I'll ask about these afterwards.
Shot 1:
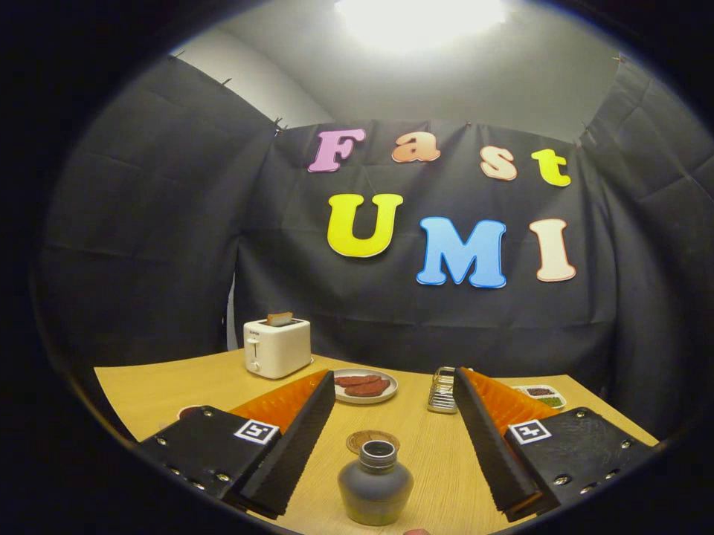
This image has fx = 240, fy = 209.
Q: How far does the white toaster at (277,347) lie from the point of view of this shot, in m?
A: 0.604
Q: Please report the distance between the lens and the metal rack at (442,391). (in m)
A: 0.454
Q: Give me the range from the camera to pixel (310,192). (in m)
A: 1.094
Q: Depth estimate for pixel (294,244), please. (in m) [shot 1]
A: 1.034
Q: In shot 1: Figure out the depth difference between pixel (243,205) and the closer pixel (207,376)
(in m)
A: 0.685
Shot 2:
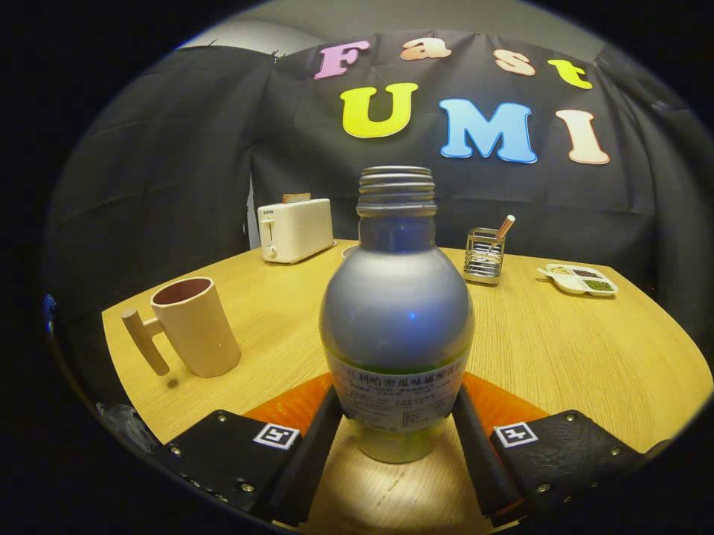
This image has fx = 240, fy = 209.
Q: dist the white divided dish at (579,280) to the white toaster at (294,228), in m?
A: 0.662
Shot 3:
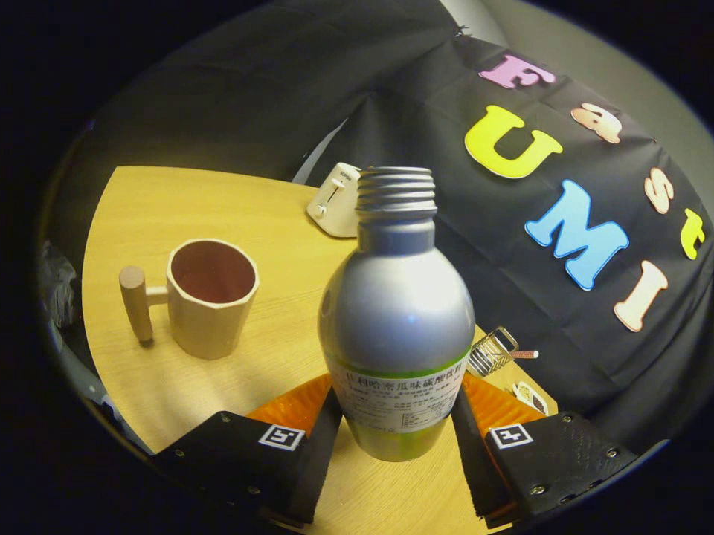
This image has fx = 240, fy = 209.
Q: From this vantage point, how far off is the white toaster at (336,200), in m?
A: 0.562
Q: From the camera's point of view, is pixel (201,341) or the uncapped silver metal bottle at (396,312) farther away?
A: pixel (201,341)
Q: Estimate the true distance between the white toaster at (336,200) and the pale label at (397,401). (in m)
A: 0.543
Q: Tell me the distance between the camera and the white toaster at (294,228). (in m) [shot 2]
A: 0.600
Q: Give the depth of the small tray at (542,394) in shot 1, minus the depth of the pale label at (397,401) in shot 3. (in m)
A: 0.294
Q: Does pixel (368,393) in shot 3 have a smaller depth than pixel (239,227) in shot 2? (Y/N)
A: Y
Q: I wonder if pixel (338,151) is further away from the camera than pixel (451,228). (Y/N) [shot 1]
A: Y
